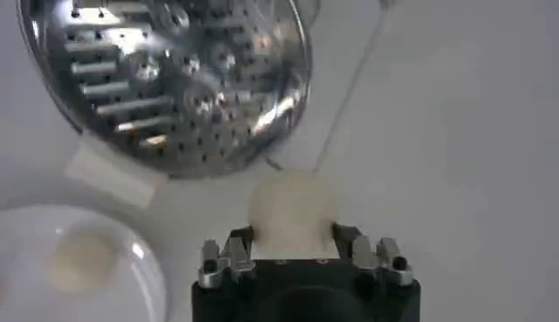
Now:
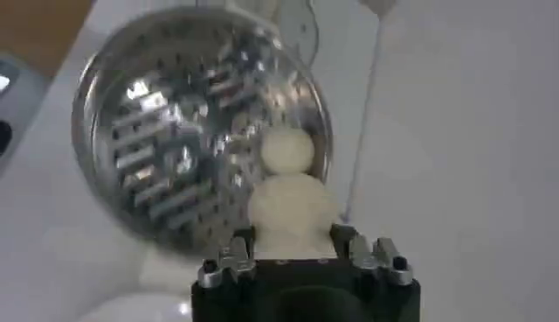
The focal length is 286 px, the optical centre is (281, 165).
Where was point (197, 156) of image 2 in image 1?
[163, 67]
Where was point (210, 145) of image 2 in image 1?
[181, 63]
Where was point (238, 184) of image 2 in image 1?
[205, 109]
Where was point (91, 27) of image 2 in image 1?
out of view
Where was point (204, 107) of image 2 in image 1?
[185, 20]
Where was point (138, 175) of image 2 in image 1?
[93, 67]
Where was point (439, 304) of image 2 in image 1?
hidden
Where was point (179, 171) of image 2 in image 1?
[141, 78]
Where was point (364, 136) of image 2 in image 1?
[341, 115]
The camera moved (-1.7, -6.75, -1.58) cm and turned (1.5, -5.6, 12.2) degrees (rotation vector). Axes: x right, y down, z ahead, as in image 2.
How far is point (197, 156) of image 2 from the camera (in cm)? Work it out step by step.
In image 1: (163, 67)
Lens distortion: small
With the camera's turn undone = (163, 67) rotated by (-1.5, 5.6, -12.2) degrees = (179, 102)
Parallax in y = 102 − 156 = -54 px
Pixels from centre = 102 − 165 = -63 px
Depth = (focal length × move down − pixels from centre × move ahead) ÷ parallax = (286 × (-6.75) − (-63) × (-1.58)) ÷ (-54) = (-1930.5 − 99.54) ÷ (-54) = -2030.04 ÷ (-54) = 37.6 cm
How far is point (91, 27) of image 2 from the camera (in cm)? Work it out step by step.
In image 1: out of view, so can't triangulate
Estimated depth ≈ 49.8 cm
